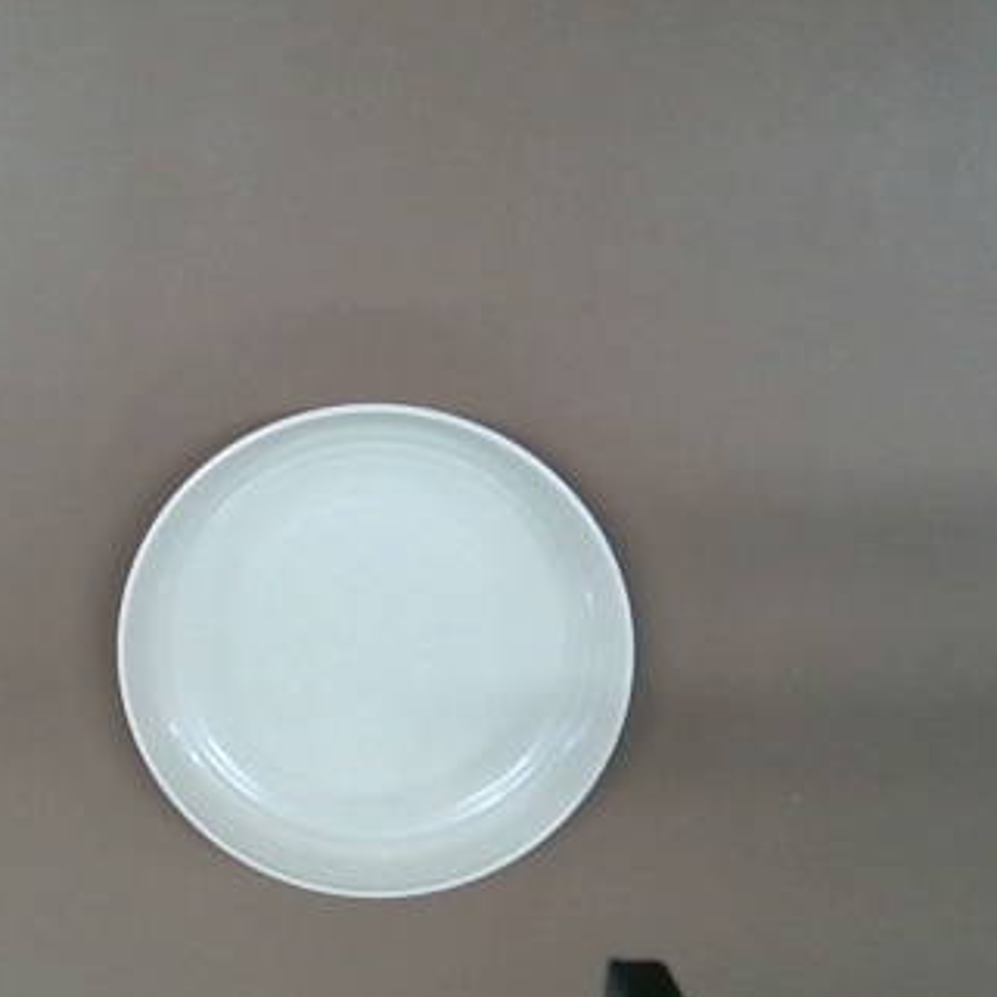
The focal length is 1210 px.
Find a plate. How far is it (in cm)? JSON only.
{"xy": [377, 635], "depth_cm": 48.2}
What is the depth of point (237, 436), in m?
0.471
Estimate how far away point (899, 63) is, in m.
0.432
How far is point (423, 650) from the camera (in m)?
0.482
